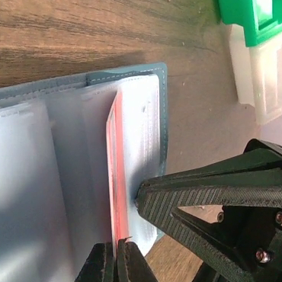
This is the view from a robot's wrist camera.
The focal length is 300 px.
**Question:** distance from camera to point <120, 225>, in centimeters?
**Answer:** 11.7 centimeters.

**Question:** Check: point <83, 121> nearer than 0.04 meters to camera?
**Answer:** Nope.

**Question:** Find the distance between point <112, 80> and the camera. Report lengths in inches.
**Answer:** 4.7 inches.

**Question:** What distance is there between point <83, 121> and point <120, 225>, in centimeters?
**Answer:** 4.5 centimeters.

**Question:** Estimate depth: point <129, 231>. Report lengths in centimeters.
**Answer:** 13.6 centimeters.

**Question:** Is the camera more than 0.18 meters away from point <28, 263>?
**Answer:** Nope.

